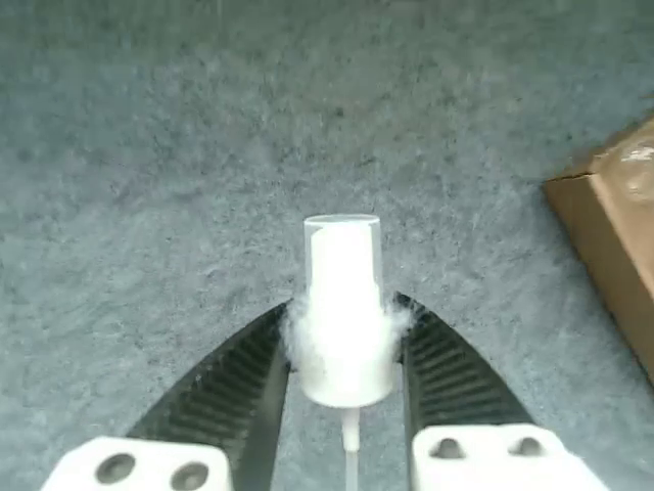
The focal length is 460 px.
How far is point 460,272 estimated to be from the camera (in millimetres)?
255

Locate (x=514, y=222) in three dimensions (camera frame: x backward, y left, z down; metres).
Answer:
(-0.258, -0.105, -0.012)

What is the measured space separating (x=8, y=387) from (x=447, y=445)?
0.752ft

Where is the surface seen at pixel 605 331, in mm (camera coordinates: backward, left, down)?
(-269, -162, 51)

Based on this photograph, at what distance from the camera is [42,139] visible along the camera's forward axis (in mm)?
221

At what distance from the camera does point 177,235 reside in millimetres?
232

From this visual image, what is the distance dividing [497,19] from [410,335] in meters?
0.209

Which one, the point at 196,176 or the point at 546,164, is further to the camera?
the point at 546,164

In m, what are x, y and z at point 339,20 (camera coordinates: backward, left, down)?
(-0.238, -0.007, -0.114)

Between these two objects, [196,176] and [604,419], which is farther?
[604,419]

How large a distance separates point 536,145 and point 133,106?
0.703 feet

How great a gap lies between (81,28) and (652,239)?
1.074ft

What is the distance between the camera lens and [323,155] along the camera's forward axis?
24.1 cm

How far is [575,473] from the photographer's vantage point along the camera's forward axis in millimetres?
69

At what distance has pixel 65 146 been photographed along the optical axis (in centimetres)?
22.3

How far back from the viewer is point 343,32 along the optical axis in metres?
0.238

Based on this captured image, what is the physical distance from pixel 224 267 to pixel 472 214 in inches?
5.41

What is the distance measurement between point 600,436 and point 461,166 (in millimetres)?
179

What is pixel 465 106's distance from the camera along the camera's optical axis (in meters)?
0.251

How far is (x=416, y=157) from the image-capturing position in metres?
0.248
